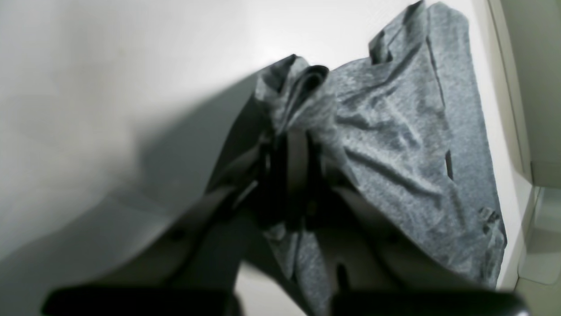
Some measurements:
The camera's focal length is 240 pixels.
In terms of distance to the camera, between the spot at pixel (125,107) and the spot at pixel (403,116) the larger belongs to the spot at pixel (403,116).
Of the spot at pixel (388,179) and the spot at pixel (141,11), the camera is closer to the spot at pixel (141,11).
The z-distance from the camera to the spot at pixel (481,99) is 40.4cm.
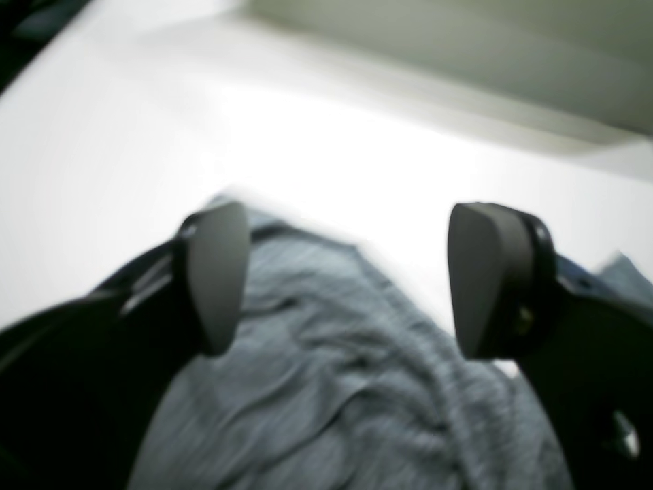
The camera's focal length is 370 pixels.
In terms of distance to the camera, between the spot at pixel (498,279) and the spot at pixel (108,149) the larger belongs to the spot at pixel (108,149).
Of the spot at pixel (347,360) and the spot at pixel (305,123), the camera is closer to the spot at pixel (347,360).
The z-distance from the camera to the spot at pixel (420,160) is 45.9cm.
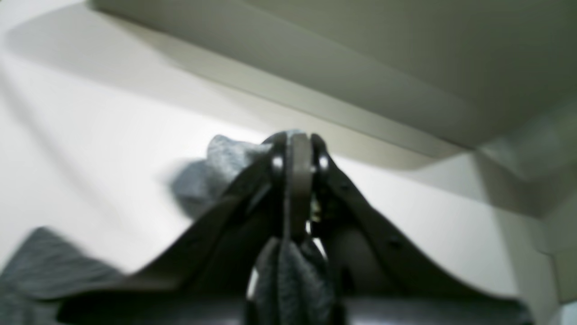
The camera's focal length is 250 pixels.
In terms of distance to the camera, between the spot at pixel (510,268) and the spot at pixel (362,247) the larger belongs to the spot at pixel (510,268).
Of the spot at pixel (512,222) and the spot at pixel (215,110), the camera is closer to the spot at pixel (215,110).
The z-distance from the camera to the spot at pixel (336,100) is 46.3cm.
